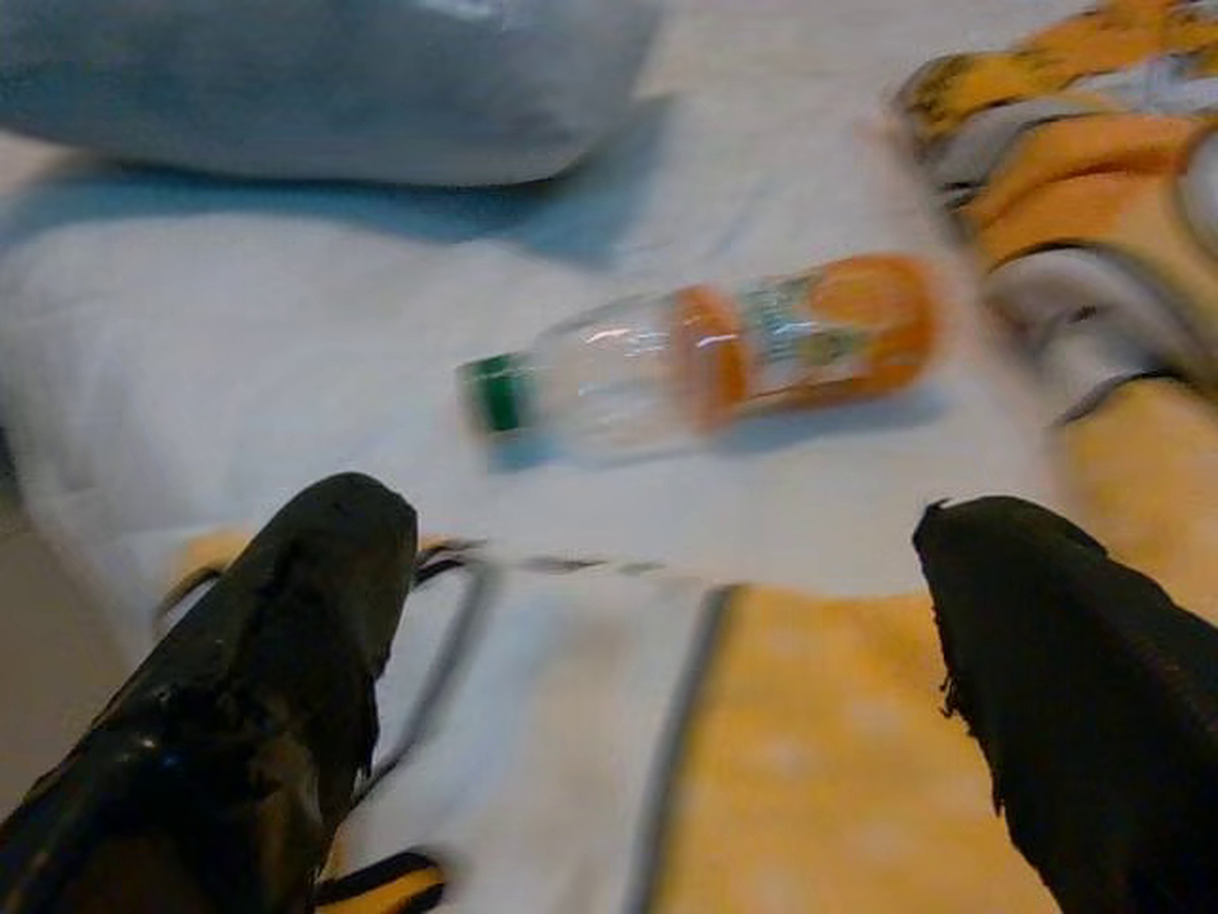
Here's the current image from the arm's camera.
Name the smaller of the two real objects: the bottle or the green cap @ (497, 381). The green cap
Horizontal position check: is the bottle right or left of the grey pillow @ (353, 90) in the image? Right
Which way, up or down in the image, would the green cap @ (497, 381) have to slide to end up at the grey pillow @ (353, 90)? Up
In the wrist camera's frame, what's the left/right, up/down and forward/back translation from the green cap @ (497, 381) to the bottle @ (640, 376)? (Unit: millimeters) Right by 53 mm, up by 4 mm and forward by 25 mm
